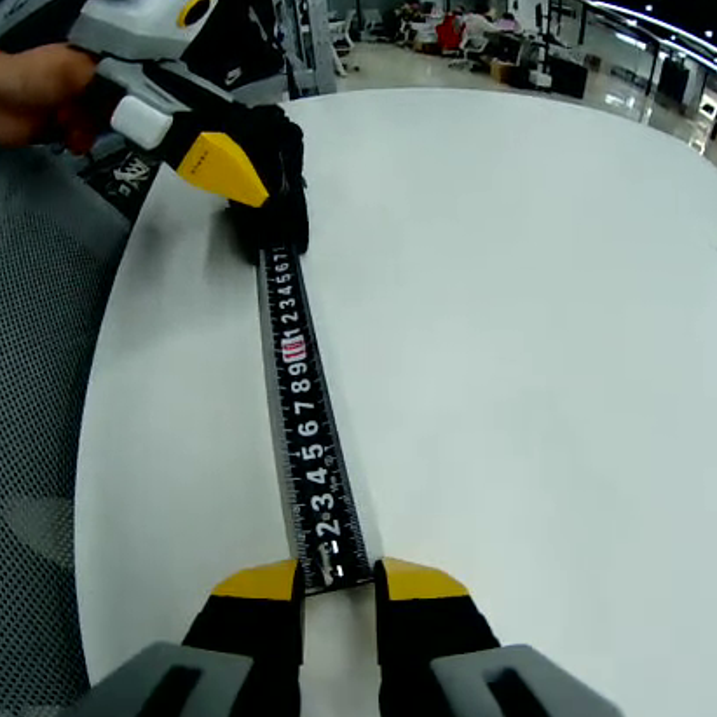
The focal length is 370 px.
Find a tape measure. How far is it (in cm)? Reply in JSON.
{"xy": [320, 505], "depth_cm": 12.8}
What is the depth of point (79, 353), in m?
0.216
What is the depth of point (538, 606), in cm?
11.0
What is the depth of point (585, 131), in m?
0.356
